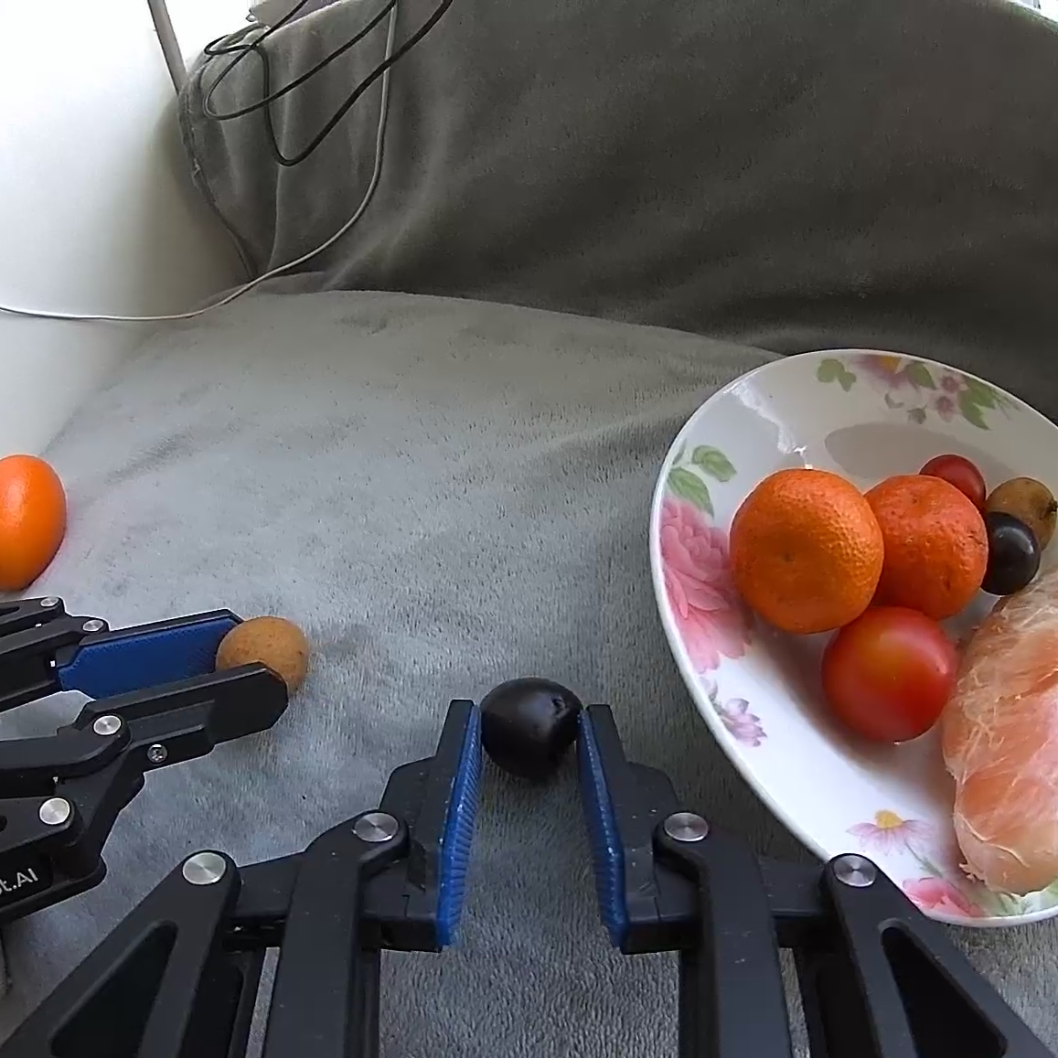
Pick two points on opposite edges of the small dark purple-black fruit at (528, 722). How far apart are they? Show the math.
Physical span ≈ 2.3 cm
Edge pixels: (520, 776), (535, 677)
Span in pixels = √((535 - 520)² + (776 - 677)²) = 100 px
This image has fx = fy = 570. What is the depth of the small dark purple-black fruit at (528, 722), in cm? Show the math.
Distance from the camera = focal length × physical span / span in pixels = 570 × 2.3 / 100 = 13.1 cm
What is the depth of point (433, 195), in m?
0.254
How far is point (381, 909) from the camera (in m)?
0.065
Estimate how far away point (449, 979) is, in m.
0.100
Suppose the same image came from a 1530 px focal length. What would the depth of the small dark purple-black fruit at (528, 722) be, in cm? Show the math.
Distance from the camera = focal length × physical span / span in pixels = 1530 × 2.3 / 100 = 35.2 cm
